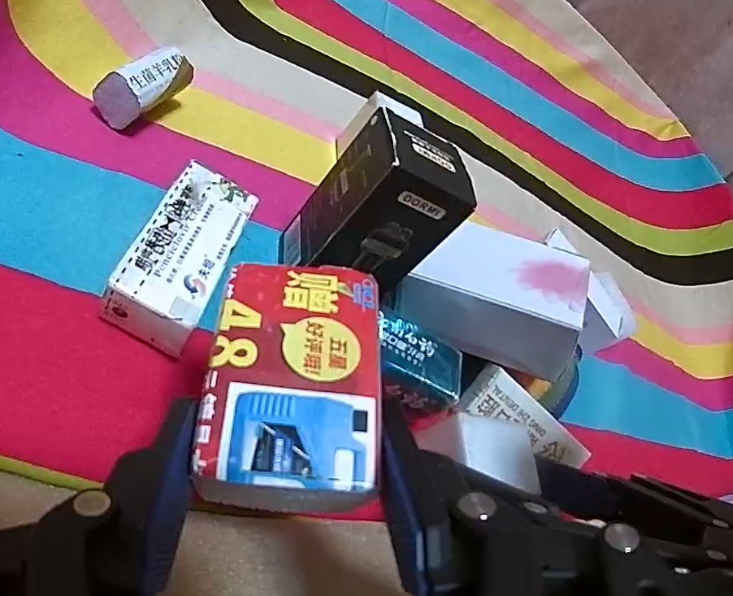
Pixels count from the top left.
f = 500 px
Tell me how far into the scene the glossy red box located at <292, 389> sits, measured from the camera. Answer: 4.3in
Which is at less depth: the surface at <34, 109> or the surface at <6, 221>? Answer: the surface at <6, 221>
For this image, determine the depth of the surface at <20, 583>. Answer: 2.2in
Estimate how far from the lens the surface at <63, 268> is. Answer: 6.5in
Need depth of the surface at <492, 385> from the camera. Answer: 8.9in
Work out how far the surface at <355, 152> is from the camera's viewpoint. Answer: 7.6in
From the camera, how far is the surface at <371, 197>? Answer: 6.9in
